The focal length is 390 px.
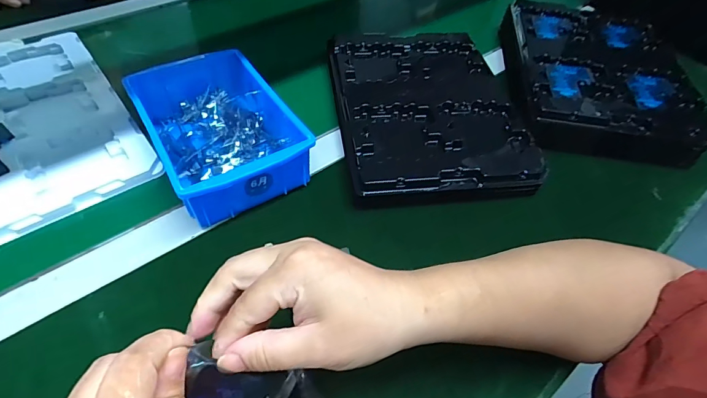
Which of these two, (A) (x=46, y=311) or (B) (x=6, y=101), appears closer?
(A) (x=46, y=311)

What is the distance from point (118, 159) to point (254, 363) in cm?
32.8

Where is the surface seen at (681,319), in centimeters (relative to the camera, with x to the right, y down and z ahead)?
(20.8, 7.6, 24.5)

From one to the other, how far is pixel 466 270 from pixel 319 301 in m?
0.097

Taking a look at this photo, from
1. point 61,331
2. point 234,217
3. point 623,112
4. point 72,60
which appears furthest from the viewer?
point 72,60

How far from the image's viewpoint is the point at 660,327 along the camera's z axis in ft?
0.822

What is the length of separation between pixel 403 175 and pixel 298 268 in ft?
0.690

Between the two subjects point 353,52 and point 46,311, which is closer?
point 46,311

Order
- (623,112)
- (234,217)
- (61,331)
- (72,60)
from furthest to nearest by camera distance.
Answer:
(72,60) → (623,112) → (234,217) → (61,331)

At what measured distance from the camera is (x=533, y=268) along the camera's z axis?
0.250 meters

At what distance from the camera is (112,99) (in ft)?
1.537

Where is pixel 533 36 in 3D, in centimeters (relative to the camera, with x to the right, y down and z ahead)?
(25.8, -23.3, 55.5)

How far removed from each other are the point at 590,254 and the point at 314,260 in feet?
0.659

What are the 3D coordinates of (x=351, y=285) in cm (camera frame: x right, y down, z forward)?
(-0.1, 4.4, 19.7)

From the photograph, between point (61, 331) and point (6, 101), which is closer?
point (61, 331)

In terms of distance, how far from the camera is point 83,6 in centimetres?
63.2

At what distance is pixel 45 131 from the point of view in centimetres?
44.2

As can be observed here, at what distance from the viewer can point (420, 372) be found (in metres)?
0.304

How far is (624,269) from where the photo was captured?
0.263 m

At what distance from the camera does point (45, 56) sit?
53.1 cm

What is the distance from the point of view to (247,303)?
200mm

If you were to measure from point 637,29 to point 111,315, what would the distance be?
30.28 inches

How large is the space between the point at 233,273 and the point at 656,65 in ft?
1.954
